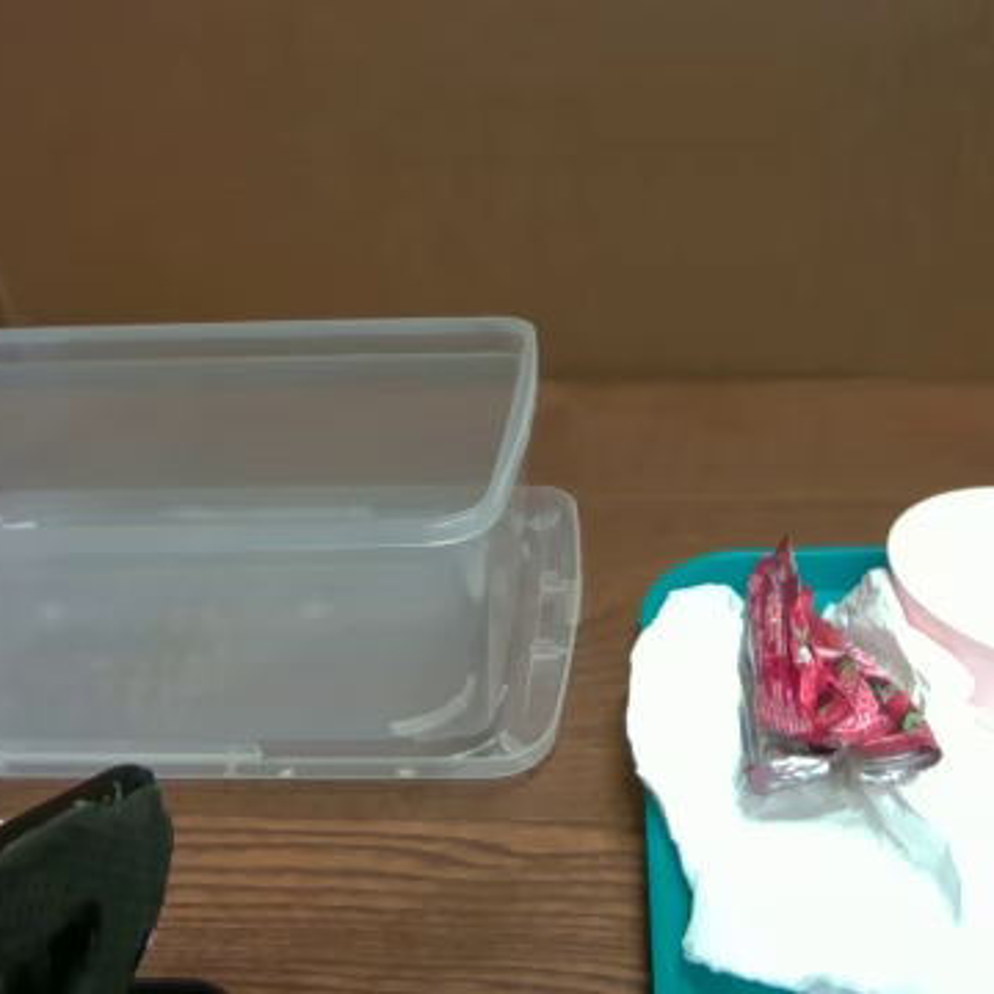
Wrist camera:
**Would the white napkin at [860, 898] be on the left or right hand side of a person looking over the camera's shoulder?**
Right

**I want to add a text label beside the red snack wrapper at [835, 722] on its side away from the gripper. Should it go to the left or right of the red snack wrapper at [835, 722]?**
Right

